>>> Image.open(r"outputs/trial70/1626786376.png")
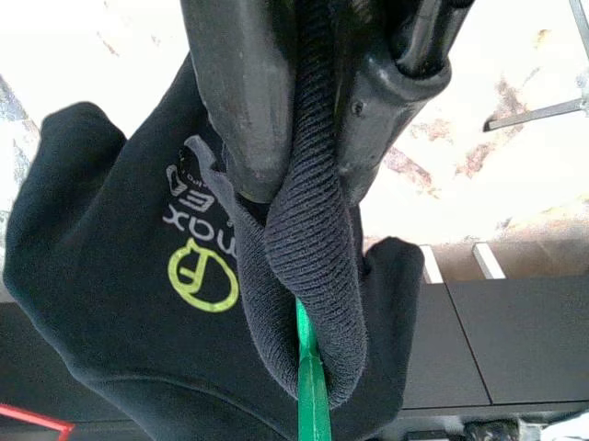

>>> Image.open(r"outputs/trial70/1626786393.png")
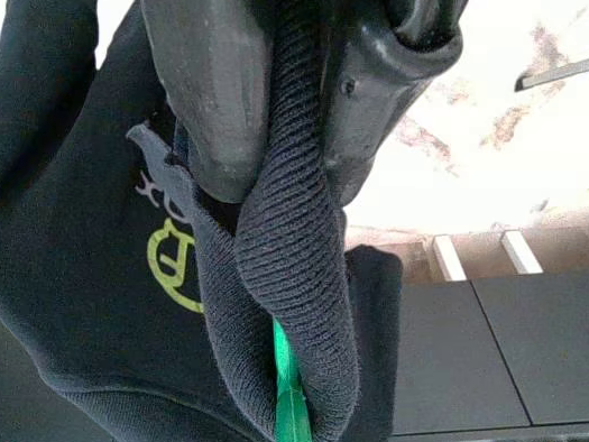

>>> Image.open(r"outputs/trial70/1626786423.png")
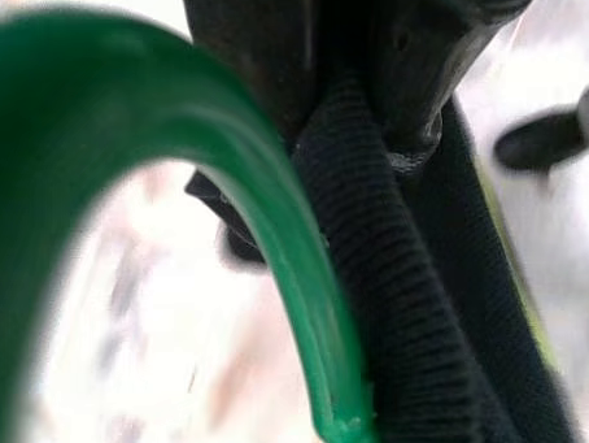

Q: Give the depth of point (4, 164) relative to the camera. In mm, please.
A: ~38 millimeters
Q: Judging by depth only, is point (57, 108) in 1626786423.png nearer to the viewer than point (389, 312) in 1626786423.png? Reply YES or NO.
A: YES
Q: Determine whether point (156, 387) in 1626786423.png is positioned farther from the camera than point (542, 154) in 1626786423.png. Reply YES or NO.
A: YES
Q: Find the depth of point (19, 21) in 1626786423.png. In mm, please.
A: ~42 millimeters
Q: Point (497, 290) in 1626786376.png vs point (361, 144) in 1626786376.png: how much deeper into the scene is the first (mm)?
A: ~870 millimeters
